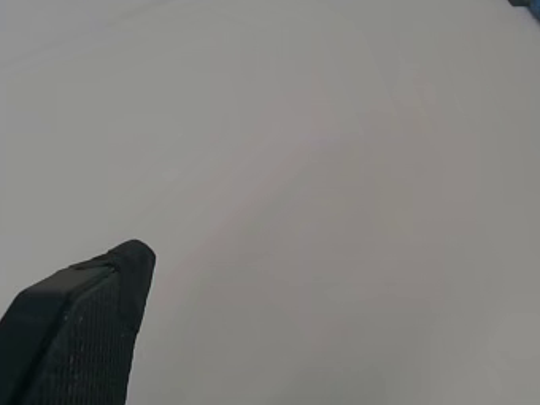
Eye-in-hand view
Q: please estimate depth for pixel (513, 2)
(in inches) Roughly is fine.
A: 15
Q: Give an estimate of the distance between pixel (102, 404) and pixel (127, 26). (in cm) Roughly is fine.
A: 25
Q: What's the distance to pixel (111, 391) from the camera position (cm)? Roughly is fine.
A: 9
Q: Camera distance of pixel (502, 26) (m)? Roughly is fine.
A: 0.36
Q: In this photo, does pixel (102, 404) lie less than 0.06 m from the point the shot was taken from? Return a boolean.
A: False
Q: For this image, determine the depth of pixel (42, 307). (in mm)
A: 74
